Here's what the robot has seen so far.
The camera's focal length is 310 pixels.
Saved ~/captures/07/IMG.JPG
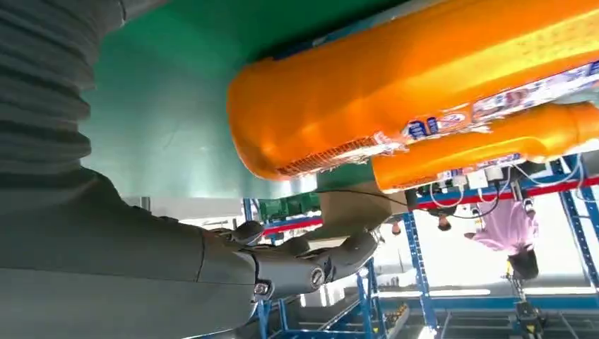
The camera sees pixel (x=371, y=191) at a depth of 82.7 cm.
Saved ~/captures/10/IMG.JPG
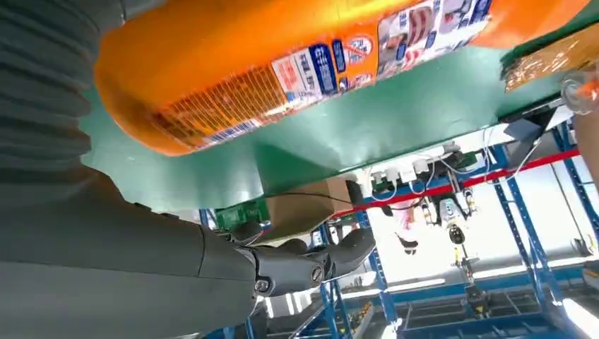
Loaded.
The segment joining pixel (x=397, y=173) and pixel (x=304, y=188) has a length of 28.5 cm.
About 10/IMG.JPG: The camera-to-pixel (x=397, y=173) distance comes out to 91.1 cm.
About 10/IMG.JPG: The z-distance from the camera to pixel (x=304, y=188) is 89.4 cm.
